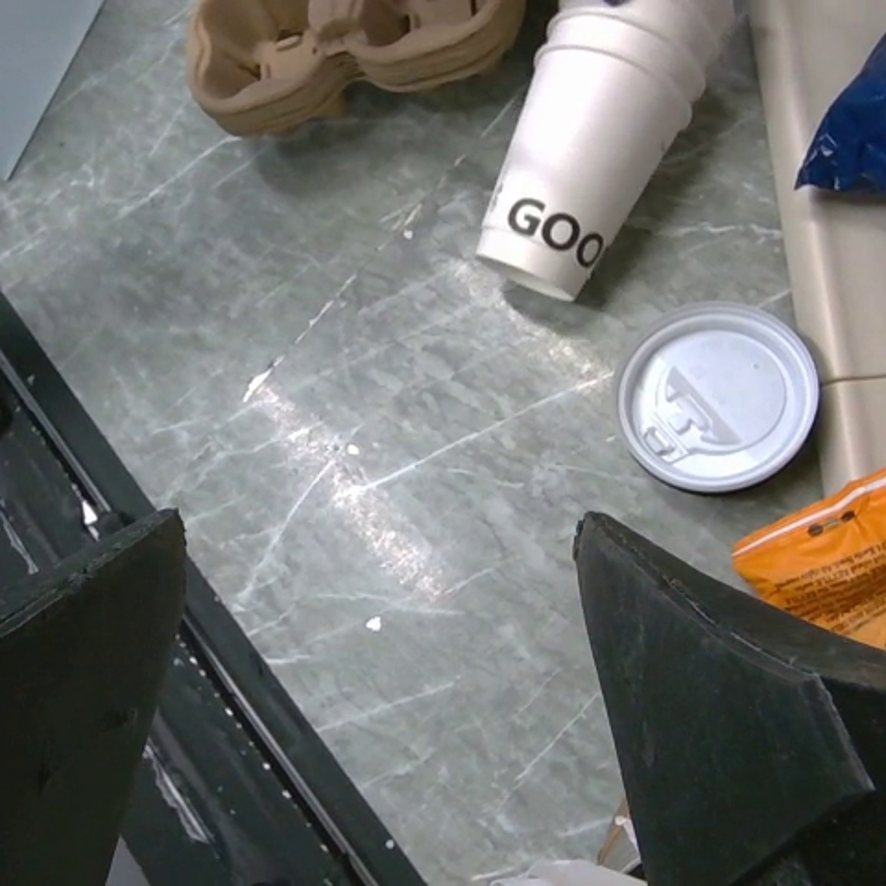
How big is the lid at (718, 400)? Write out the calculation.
Real size ≈ 9.4 cm
Edges: (718, 303), (718, 491)
Size in pixels = 491 - 303 = 188 px
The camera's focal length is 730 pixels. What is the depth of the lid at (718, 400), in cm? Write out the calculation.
Depth = focal length × real size / size in pixels = 730 × 9.4 / 188 = 36.5 cm
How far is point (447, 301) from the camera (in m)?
0.449
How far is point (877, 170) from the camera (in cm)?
32.3
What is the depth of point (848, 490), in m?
0.302
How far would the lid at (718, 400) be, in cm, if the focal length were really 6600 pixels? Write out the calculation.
Depth = focal length × real size / size in pixels = 6600 × 9.4 / 188 = 330.0 cm
